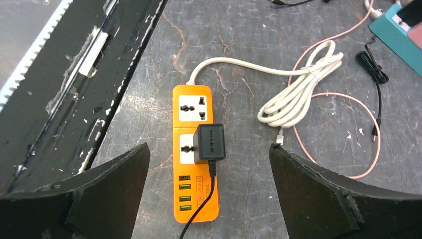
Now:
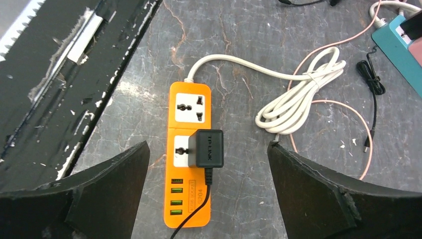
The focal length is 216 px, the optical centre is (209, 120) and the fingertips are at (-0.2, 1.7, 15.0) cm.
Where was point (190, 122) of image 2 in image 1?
[194, 121]
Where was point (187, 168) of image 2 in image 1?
[193, 164]
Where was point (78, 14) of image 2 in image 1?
[86, 33]
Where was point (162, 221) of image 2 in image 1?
[173, 218]
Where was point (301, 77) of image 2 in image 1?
[300, 71]
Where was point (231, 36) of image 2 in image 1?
[228, 40]
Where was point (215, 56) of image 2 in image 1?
[214, 59]
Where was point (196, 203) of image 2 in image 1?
[204, 198]
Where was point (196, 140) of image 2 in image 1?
[198, 135]
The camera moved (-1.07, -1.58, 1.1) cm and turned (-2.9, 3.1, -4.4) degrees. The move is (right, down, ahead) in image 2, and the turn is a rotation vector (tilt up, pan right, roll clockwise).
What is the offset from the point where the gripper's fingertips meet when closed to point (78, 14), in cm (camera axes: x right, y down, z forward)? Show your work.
Same point in image 1: (86, 33)
Lens distortion: small
Corrected for the turn = (86, 33) rotated by (2.9, -3.1, 4.4) degrees = (75, 7)
Shift in y = 7 - 14 = -7 px, too small to triangulate
Estimated depth ≈ 26.8 cm
Right of the camera ≈ -16.5 cm
Down from the camera ≈ -13.3 cm
From the fingertips = (right, down, depth) - fingertips = (-16.5, -13.3, 26.8) - (-0.2, 1.7, 15.0) = (-16.3, -15.0, 11.8) cm
Between the fingers? no
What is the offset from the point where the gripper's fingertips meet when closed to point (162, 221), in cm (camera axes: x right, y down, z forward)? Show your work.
Same point in image 1: (173, 218)
Lens distortion: small
Corrected for the turn = (173, 218) rotated by (2.9, -3.1, 4.4) degrees = (155, 203)
Shift in y = 203 - 221 = -18 px
Pixels from centre = 203 - 120 = 83 px
Depth = (focal length · move down - pixels from centre · move ahead) / shift = (216 · (-1.58) - 83 · 1.1) / (-18) = (-341.28 - 91.3) / (-18) = -432.58 / (-18) = 24.0 cm
Right of the camera ≈ -5.3 cm
Down from the camera ≈ 11.4 cm
From the fingertips = (right, down, depth) - fingertips = (-5.3, 11.4, 24.0) - (-0.2, 1.7, 15.0) = (-5.1, 9.7, 9.0) cm
Between the fingers? no
